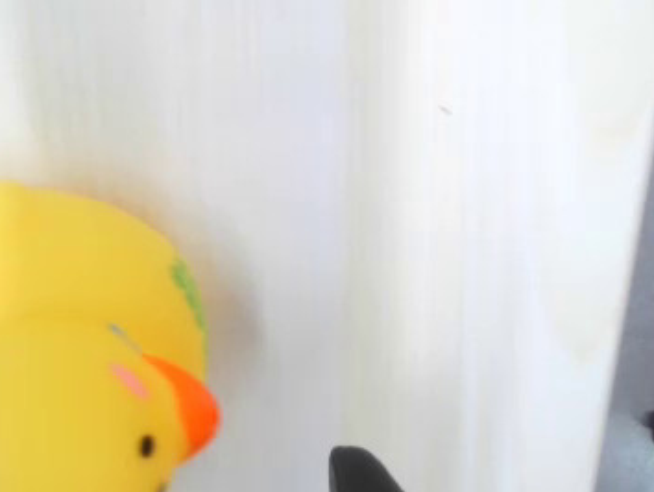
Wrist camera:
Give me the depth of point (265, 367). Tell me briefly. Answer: From where the picture was taken, point (265, 367) is about 127 mm away.
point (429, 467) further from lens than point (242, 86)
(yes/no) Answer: yes
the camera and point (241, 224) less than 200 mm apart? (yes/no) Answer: yes
